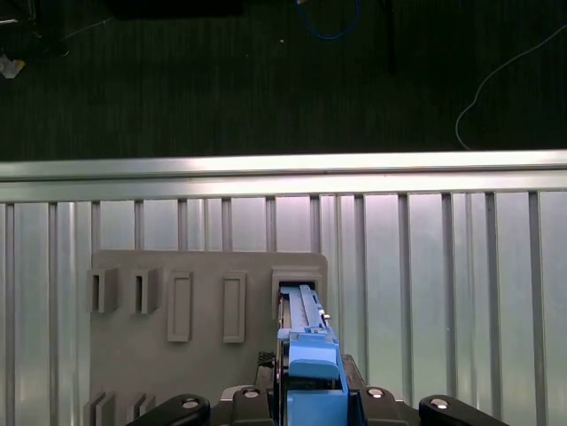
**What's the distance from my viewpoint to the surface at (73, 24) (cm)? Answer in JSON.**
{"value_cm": 114.3}

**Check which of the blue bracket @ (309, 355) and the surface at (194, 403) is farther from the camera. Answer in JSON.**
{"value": "blue bracket @ (309, 355)"}

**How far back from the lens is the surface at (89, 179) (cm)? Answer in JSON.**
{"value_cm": 31.4}

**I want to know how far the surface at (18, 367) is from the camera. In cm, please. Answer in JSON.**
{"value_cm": 31.1}

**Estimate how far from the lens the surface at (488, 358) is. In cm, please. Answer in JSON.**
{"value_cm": 31.3}

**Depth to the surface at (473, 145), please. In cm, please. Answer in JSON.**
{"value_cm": 115.2}

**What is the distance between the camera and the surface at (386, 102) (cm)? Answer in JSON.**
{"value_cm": 115.0}

